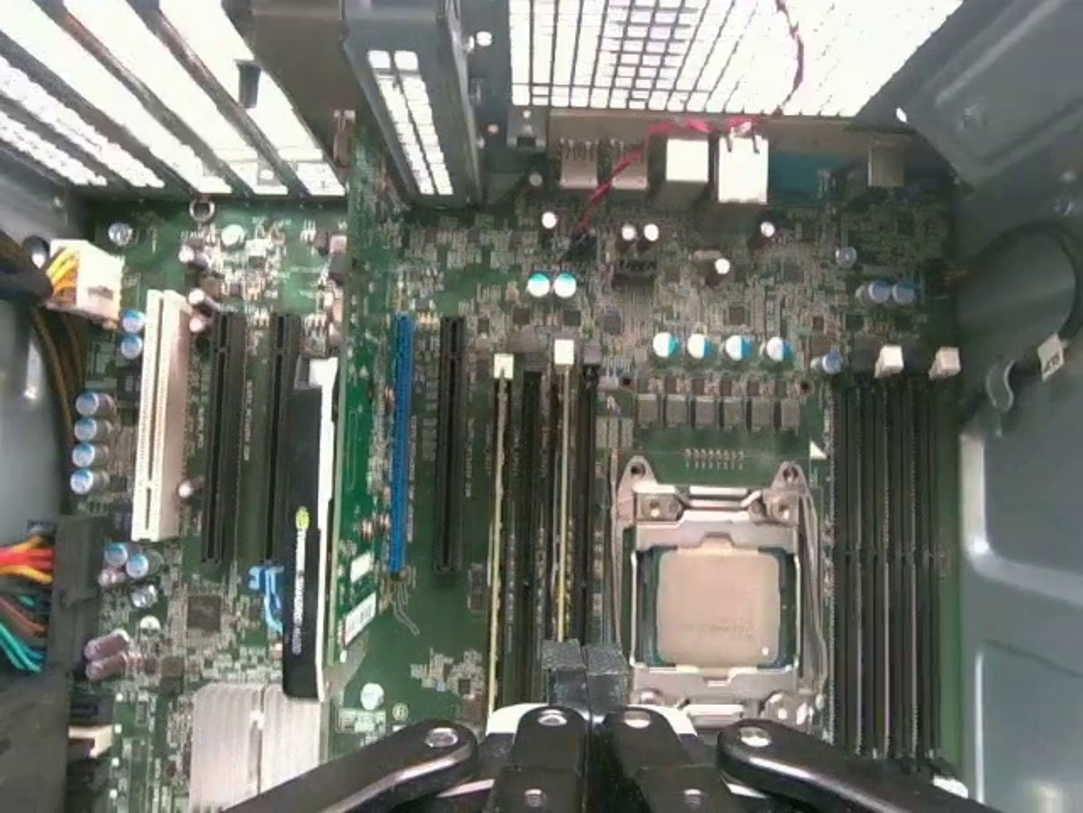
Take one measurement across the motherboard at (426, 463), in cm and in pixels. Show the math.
Real size: about 30.6 cm
Opposite edges: (81, 489), (933, 426)
Size in the image = sqrt((933 - 81)^2 + (489 - 426)^2) = 854 px
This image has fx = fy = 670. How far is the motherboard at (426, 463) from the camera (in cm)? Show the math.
Distance = focal length * real size / size in the image = 670 * 30.6 / 854 = 24.0 cm
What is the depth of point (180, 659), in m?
0.236
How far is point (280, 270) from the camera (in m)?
0.247
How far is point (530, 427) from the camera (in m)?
0.240
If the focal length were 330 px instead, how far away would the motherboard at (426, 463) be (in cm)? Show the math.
Distance = focal length * real size / size in the image = 330 * 30.6 / 854 = 11.8 cm
